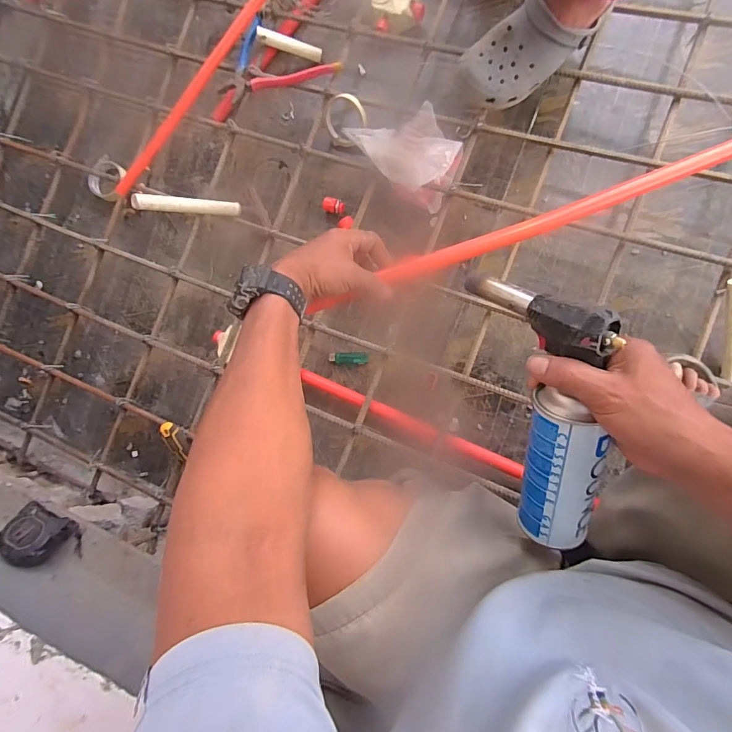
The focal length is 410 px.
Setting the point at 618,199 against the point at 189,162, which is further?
the point at 189,162

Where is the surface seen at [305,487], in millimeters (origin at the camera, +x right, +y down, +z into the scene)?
(-45, 90, 299)

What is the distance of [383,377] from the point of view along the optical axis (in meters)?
0.805

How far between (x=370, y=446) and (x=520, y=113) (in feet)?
2.360

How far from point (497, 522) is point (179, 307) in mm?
759

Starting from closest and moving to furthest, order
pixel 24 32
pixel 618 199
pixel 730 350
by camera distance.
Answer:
pixel 618 199, pixel 730 350, pixel 24 32

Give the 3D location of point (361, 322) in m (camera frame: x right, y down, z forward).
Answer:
(-0.009, -0.089, 0.825)

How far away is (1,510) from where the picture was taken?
674mm

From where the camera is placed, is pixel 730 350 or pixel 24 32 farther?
pixel 24 32

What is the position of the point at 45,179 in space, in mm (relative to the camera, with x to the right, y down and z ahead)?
(-779, -453, 985)

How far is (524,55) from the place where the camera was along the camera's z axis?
683mm

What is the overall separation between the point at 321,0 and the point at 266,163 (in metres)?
0.343

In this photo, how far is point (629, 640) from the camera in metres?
0.309

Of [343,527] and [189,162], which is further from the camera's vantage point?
[189,162]

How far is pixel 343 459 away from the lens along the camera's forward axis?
29.43 inches

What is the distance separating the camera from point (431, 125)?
2.460 feet

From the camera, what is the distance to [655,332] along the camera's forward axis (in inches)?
28.15

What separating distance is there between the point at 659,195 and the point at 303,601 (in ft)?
2.888

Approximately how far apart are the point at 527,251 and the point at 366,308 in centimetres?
32.4

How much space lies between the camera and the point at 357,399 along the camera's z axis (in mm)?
773

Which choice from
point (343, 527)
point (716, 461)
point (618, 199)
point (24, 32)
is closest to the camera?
point (716, 461)

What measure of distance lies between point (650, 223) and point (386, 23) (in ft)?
2.136

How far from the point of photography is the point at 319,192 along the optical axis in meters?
0.852
